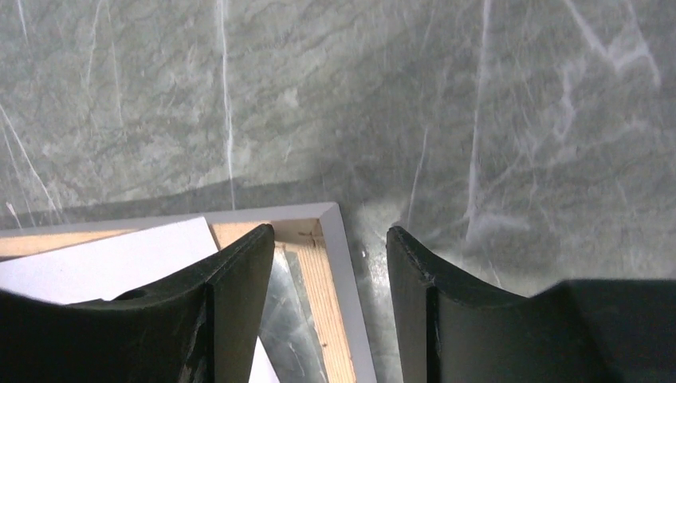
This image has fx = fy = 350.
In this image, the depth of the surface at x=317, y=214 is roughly 0.146 metres.
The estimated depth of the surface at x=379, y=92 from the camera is 0.137 metres.
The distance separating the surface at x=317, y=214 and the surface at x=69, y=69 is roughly 0.180 metres.
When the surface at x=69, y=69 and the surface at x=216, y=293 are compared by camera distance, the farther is the surface at x=69, y=69.
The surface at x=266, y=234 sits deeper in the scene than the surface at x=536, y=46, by 0.025 metres.
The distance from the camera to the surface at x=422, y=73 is 0.130 metres.
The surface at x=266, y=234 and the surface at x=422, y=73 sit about 0.086 metres from each other.
